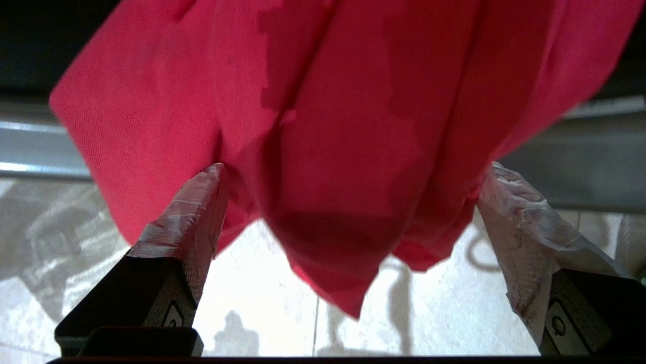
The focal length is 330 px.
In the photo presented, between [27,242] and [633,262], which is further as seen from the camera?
[27,242]

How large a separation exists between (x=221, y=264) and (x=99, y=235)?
0.751 ft

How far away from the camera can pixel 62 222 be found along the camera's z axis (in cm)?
56.6

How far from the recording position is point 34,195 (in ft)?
1.898

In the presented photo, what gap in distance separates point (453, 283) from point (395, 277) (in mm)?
76

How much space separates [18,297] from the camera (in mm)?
589

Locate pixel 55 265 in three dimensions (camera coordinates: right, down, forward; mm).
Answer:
(-478, 148, 571)

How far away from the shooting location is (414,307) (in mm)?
443

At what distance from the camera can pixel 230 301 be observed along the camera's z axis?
19.73 inches

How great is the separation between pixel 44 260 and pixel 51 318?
0.104m

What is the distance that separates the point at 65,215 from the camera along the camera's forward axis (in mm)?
564

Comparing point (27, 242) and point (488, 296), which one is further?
point (27, 242)

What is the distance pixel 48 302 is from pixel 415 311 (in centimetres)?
63.6

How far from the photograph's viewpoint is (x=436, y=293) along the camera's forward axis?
0.436 m

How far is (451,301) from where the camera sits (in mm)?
432

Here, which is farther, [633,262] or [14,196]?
[14,196]

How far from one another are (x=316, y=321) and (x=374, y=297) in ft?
0.308

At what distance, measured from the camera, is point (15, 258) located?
1.932 feet

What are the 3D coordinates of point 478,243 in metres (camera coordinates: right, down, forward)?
(0.204, 0.081, 0.424)

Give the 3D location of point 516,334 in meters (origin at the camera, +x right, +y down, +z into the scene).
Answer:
(0.250, 0.198, 0.416)

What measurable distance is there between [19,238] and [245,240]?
1.442 ft
